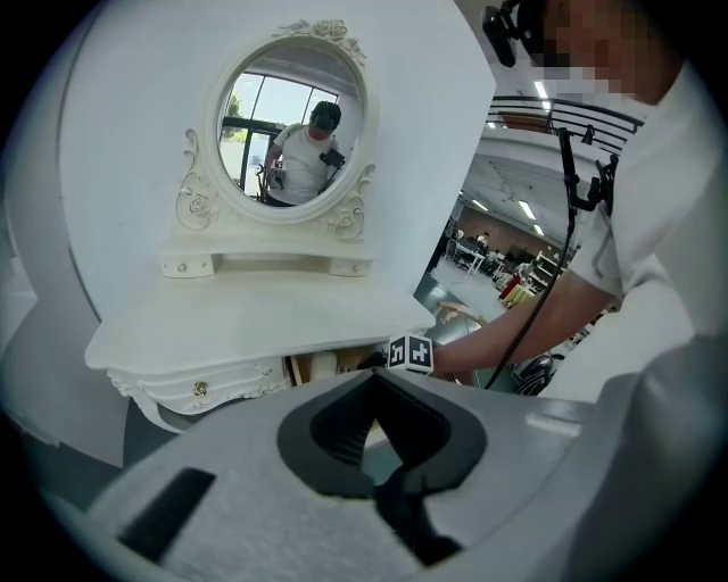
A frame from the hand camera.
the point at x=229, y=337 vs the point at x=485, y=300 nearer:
The point at x=229, y=337.
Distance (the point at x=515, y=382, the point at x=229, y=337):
261.0 cm.
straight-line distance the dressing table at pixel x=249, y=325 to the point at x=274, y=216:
37.0 cm.
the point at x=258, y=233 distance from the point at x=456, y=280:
469.7 cm.
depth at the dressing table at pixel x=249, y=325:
34.0 cm.
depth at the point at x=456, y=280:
430.7 cm.
